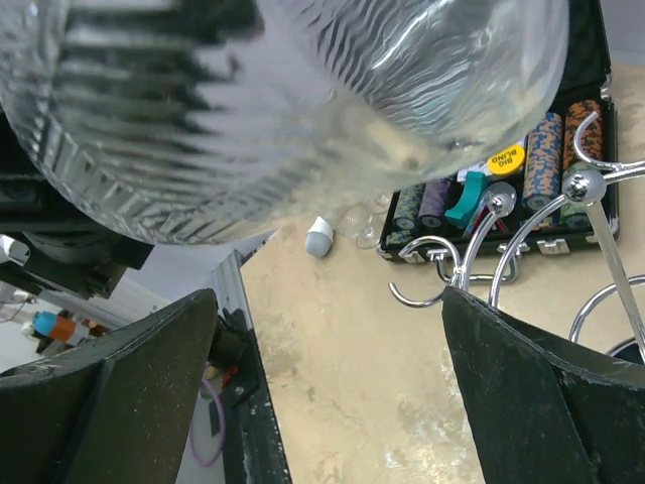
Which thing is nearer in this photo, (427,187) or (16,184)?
(16,184)

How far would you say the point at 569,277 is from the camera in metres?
0.43

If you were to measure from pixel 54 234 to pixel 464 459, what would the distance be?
41.2 cm

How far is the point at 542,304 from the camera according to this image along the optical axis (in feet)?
1.43

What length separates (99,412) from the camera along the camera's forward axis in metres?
0.08

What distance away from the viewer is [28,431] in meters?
0.06

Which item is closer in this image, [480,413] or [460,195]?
[480,413]

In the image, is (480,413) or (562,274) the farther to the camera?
(562,274)

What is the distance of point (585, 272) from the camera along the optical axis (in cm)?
42.4

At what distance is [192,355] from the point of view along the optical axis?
12.7 centimetres

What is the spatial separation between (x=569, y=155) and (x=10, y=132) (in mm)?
516

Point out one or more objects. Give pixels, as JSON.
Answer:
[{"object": "wine glass", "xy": [303, 91]}]

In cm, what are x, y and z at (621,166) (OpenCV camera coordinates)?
(15.8, -4.4, 21.3)

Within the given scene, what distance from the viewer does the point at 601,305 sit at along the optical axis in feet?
1.30

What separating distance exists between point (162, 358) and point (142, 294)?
1.724 feet

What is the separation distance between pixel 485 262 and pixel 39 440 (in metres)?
0.51

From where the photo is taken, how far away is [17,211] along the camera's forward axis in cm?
13.1

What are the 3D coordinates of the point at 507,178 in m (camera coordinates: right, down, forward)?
(0.238, -0.093, 0.530)
